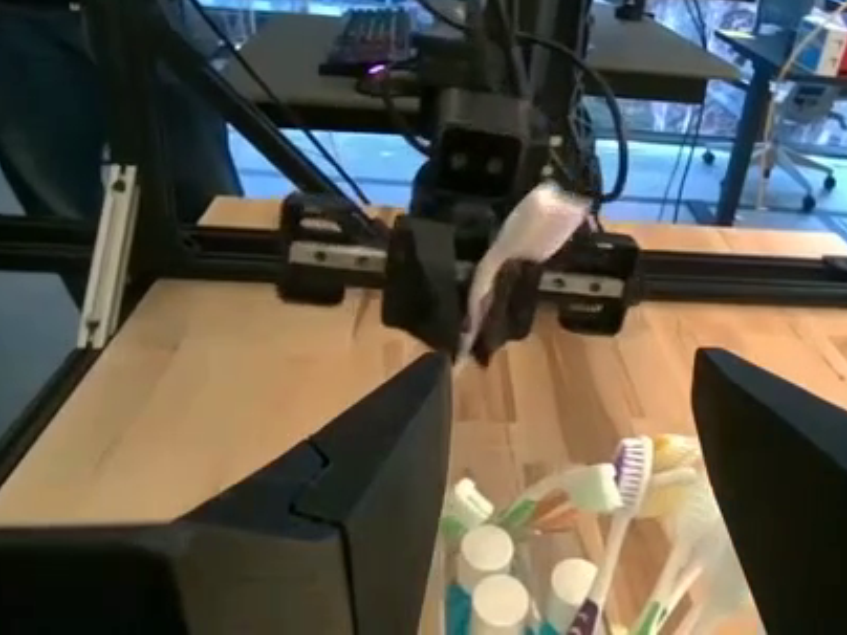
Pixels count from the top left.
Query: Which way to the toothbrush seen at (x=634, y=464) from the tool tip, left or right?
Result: I'd say right.
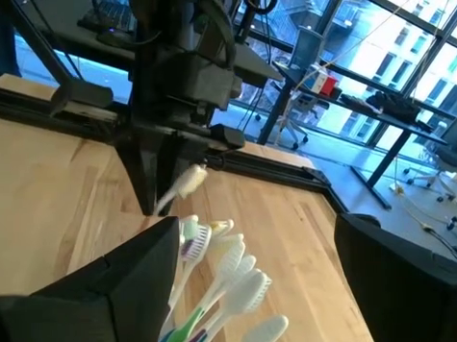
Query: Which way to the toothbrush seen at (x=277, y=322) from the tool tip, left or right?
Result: I'd say right.
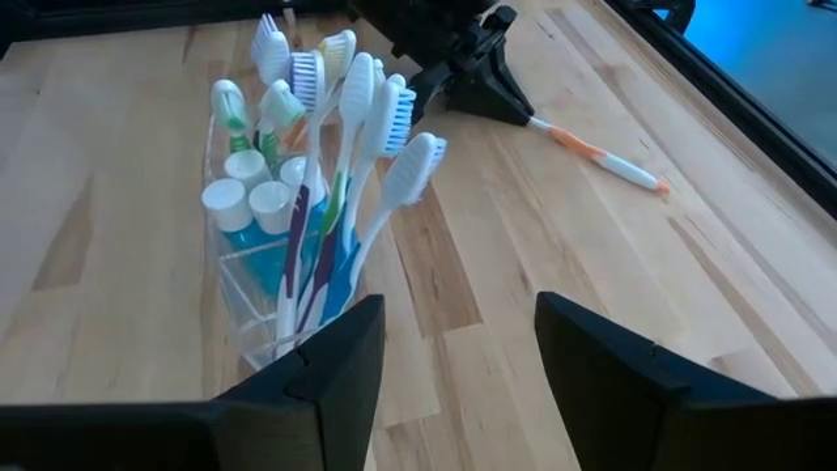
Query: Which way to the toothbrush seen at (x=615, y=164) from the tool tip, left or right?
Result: I'd say right.
